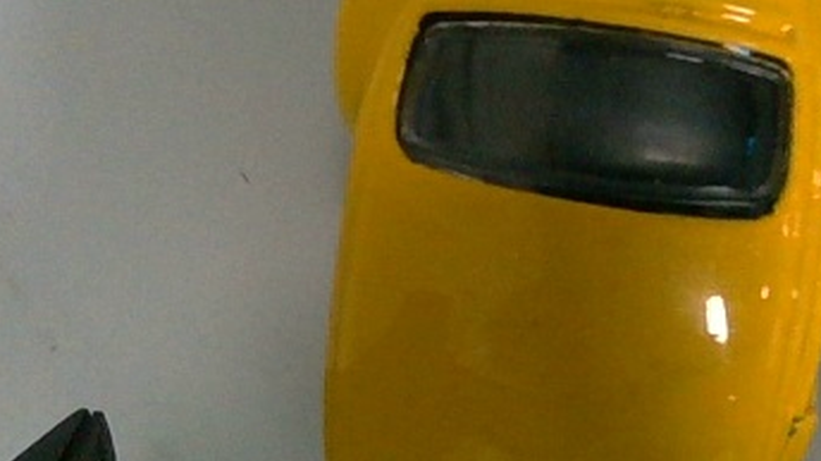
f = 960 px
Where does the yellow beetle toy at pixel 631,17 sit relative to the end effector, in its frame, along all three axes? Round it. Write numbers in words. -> right: zero inches, up: two inches, back: one inch
